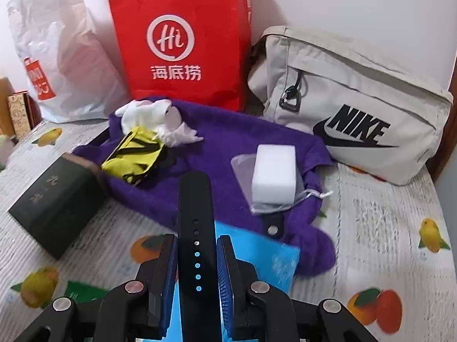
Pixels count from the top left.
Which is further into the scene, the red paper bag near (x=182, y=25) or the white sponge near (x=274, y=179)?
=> red paper bag
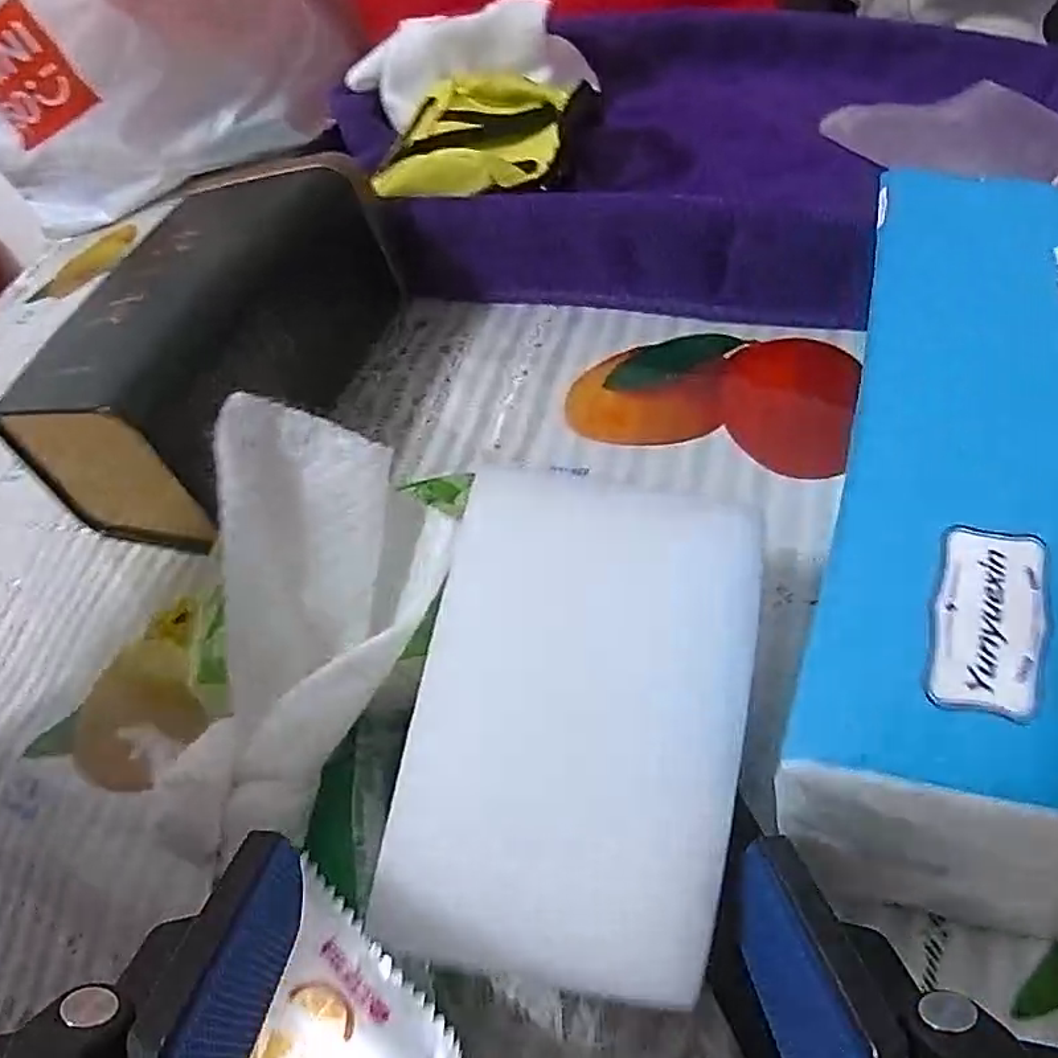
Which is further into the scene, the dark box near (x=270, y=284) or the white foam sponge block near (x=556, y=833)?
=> dark box
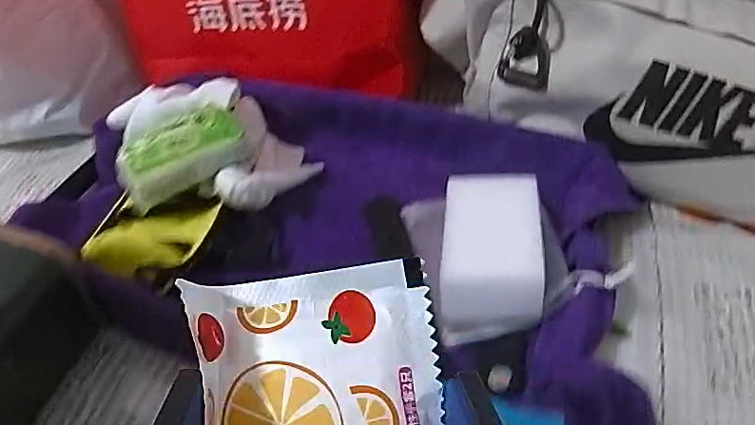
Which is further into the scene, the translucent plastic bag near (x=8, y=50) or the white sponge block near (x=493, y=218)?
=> translucent plastic bag
